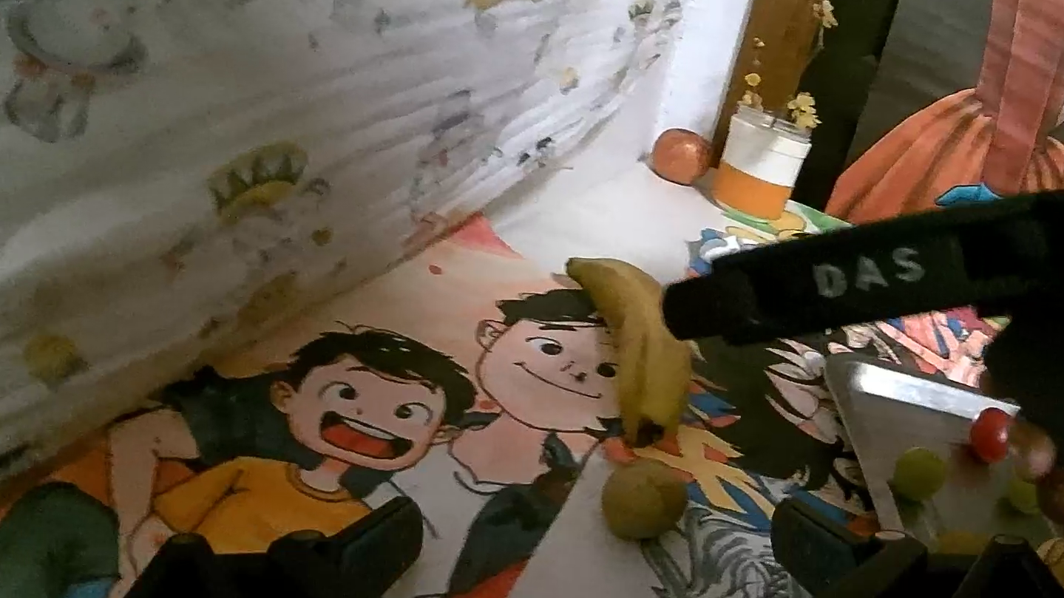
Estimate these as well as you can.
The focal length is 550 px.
From the image, the width of the round green-brown fruit at pixel (644, 497) is estimated at 3 centimetres.
Of the red cherry-like fruit at pixel (990, 435) and the yellow banana at pixel (644, 353), the one nearer the lens is the yellow banana.
Along the camera's viewing axis, the round green-brown fruit at pixel (644, 497) is 17 centimetres out.
